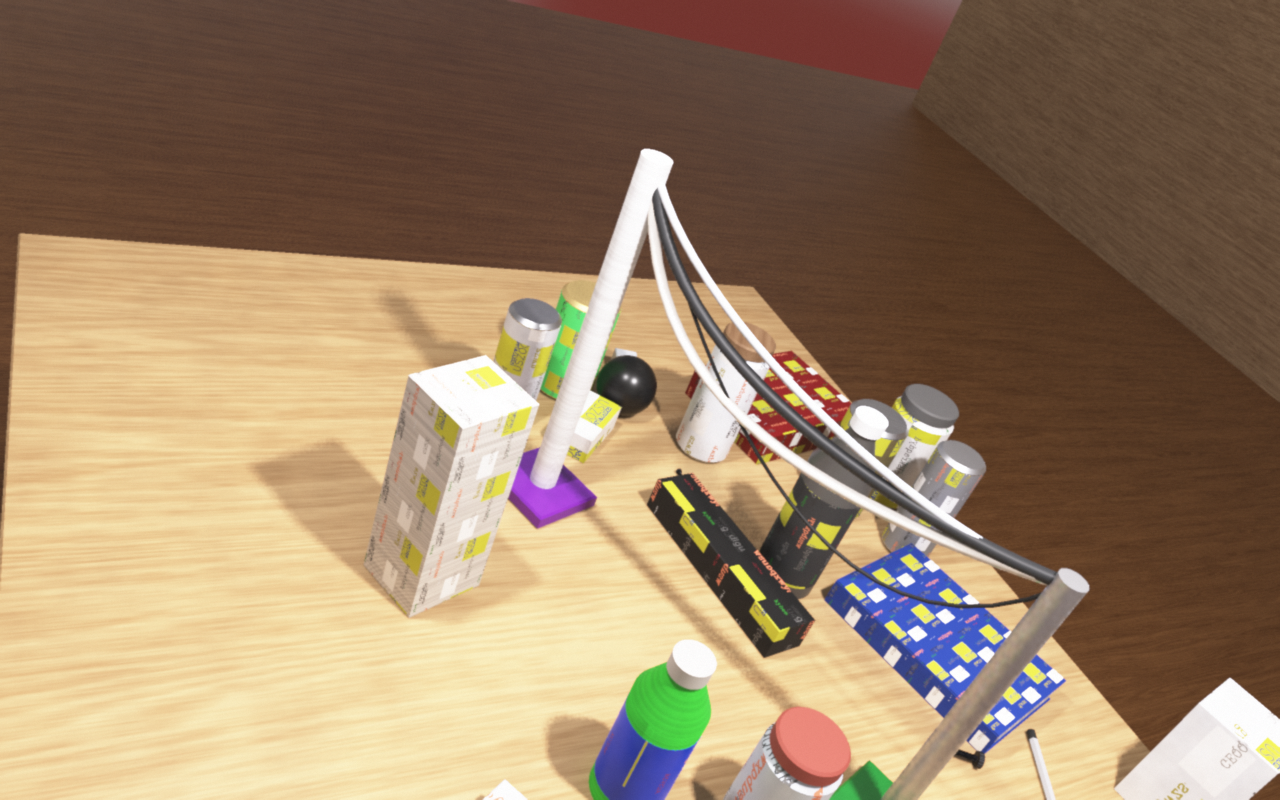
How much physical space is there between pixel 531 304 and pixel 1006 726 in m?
0.576

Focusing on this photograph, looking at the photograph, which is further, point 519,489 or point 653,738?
point 519,489

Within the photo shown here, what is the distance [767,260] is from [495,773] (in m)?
2.870

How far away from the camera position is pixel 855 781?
78.4 centimetres

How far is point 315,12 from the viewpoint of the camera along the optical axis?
3.956 metres

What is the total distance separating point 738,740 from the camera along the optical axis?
798 millimetres

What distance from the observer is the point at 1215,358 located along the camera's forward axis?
4.099m

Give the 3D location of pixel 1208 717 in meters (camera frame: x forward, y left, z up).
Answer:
(0.819, -0.465, -0.260)

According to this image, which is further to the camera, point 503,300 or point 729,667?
point 503,300

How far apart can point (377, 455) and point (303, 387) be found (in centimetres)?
11.4

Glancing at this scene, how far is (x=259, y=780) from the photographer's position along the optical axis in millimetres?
646

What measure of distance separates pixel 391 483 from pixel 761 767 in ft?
1.115

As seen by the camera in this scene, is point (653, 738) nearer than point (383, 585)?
Yes

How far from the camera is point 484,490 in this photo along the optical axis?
0.754m

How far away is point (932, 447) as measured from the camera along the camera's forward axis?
42.42 inches

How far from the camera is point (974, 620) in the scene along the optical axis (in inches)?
38.27

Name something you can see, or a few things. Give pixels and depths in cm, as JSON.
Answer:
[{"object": "box", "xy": [593, 426], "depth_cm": 102.2}, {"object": "can", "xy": [941, 489], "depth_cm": 100.5}]

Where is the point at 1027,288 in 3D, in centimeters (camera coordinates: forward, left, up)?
(404.6, -156.8, 45.1)
